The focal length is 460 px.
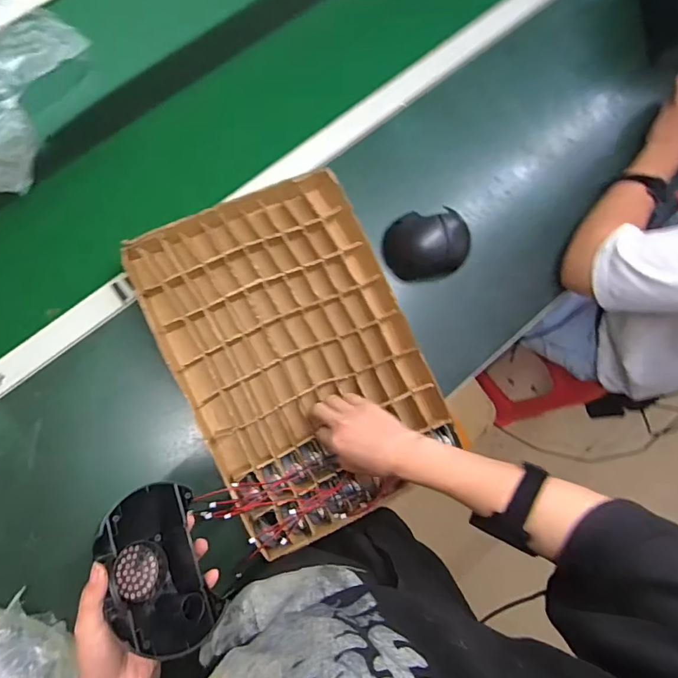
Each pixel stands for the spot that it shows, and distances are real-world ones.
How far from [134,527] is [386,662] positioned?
0.833 ft

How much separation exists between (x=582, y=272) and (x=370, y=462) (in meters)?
0.471

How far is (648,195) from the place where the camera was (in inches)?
30.87

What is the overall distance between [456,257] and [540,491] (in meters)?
0.369

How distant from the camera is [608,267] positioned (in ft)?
2.334

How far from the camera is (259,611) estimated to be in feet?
1.344

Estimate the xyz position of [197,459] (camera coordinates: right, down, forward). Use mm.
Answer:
(-204, 171, 613)

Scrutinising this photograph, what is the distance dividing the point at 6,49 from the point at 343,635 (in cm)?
86.5

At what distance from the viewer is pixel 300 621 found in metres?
0.325

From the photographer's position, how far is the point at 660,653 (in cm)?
27.9

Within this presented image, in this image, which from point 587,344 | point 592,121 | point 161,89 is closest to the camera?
point 161,89

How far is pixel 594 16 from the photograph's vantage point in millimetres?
928

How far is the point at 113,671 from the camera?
0.335 metres

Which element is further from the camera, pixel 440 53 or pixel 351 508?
pixel 440 53

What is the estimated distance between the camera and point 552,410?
4.608 ft

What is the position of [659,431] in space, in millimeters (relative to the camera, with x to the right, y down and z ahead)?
(710, 219, 1130)

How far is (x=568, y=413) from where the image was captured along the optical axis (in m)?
1.362

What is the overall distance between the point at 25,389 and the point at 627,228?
868 millimetres

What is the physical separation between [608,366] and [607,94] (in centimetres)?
48.4

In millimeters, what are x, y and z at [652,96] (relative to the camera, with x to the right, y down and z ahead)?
(508, -395, 865)

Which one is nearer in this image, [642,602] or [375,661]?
[375,661]

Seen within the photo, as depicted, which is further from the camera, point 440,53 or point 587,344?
point 587,344

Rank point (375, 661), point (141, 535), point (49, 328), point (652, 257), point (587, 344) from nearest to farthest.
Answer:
point (375, 661) < point (141, 535) < point (49, 328) < point (652, 257) < point (587, 344)
